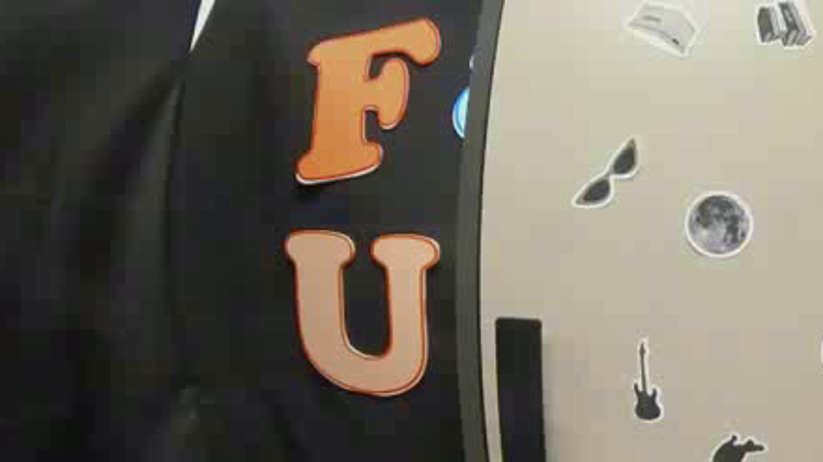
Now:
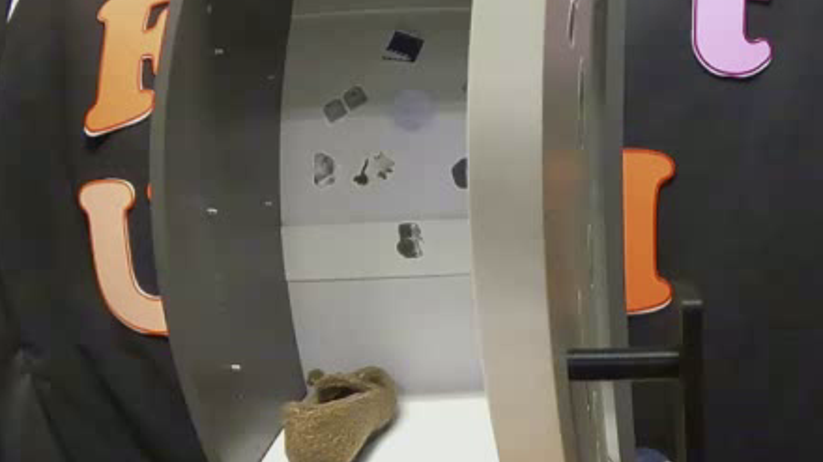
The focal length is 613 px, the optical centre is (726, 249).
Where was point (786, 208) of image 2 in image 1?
out of view
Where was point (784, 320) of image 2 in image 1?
out of view
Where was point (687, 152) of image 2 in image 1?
out of view
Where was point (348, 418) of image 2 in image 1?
out of view
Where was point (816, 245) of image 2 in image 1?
out of view
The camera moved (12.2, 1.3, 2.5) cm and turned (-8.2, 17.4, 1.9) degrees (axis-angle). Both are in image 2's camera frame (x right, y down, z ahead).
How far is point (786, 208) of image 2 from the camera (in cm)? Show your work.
Same point in image 1: out of view, so can't triangulate
Depth by eye ≈ 100.1 cm
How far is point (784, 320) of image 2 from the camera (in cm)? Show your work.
Same point in image 1: out of view, so can't triangulate
Depth by eye ≈ 101.0 cm
